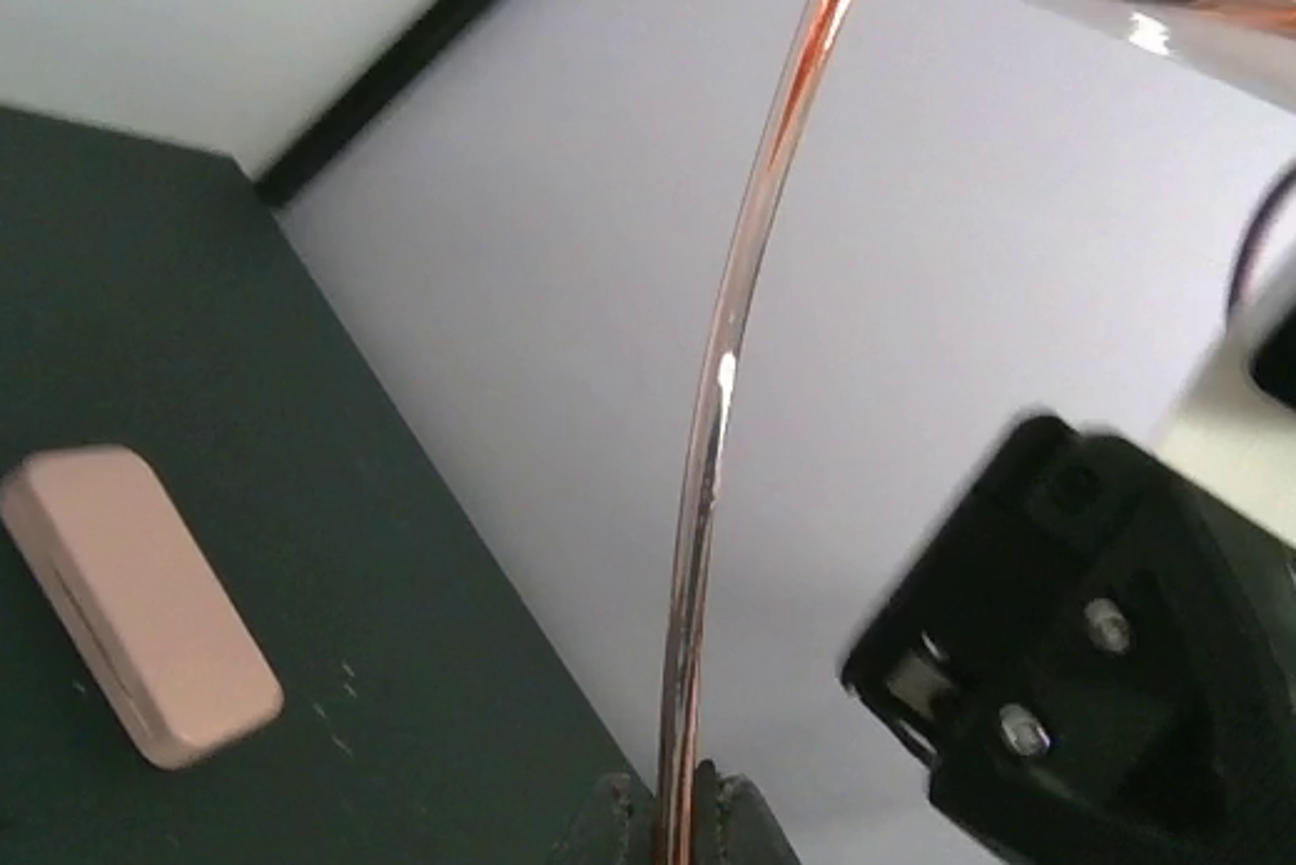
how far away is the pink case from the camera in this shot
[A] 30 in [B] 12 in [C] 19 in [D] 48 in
C
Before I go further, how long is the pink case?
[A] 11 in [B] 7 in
B
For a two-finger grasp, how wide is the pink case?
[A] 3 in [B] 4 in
A
